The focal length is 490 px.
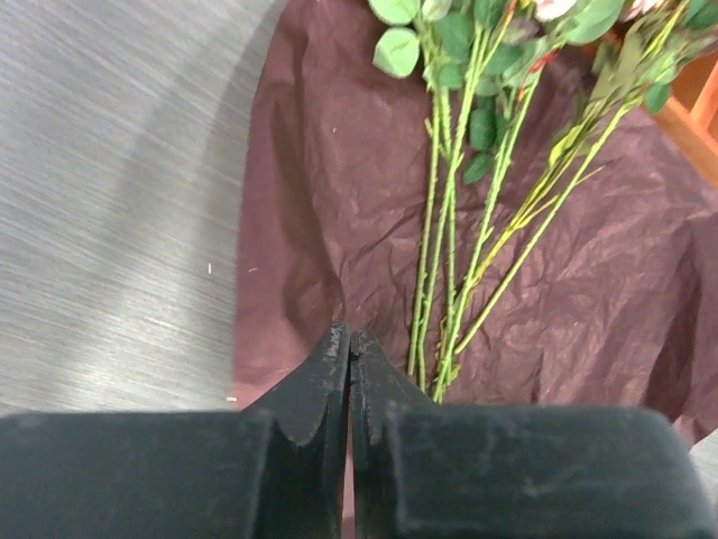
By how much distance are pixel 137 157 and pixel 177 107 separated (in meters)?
0.043

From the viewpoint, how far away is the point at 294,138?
0.346 m

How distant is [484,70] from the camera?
0.377 metres

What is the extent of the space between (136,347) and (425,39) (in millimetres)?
303

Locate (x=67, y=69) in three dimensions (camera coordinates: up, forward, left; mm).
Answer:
(123, 295, 179)

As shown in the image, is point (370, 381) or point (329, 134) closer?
point (370, 381)

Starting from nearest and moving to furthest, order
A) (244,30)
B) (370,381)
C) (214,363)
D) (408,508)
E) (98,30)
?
(408,508) < (370,381) < (98,30) < (244,30) < (214,363)

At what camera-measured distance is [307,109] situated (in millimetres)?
353

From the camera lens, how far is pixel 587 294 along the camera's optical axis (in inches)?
18.03

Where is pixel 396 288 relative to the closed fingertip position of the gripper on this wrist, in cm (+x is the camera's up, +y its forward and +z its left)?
(0.3, 26.3, -3.5)

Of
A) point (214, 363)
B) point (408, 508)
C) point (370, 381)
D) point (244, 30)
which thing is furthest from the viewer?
point (214, 363)

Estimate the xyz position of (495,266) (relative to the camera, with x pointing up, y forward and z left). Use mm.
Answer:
(2, 437, -123)

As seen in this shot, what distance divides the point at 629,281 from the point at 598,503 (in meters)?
0.492

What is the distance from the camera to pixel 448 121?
1.255 feet

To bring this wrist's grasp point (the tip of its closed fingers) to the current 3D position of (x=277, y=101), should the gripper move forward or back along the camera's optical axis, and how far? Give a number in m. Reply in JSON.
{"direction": "forward", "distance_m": 0.182}

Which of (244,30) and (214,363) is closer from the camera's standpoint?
(244,30)

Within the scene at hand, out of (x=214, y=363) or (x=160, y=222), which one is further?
(x=214, y=363)

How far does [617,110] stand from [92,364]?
17.45 inches

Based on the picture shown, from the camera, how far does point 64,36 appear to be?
29.1 centimetres

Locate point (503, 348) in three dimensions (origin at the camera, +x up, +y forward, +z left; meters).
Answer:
(-0.075, 0.460, -0.137)

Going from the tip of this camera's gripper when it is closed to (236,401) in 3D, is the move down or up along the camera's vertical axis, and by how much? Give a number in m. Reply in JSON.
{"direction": "down", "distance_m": 0.084}

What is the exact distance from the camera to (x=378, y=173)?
0.387 m

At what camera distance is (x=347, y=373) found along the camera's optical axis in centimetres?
10.2

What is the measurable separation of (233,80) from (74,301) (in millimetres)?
184

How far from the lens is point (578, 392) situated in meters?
0.467

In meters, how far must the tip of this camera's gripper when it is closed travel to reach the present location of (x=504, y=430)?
0.117

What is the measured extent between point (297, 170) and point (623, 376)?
35.9cm
